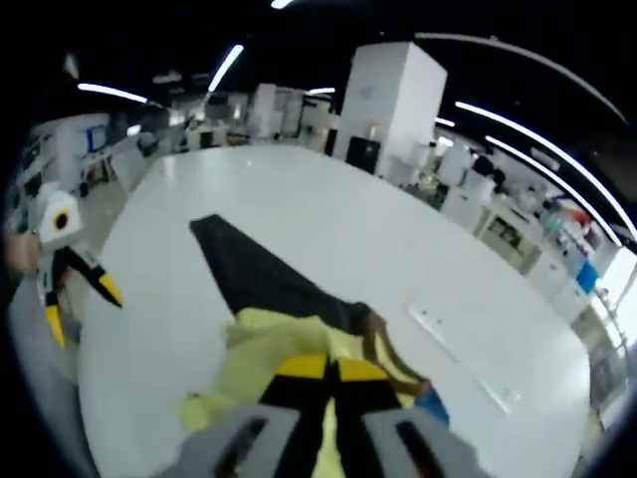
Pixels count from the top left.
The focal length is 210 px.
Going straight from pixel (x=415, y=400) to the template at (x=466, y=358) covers 15 cm.
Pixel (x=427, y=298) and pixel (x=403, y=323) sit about 10 cm from each other.
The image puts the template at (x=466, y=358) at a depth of 27 cm.
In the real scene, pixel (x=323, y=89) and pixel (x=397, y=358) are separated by 639 cm, point to point.
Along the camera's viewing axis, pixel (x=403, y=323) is 32 cm out.
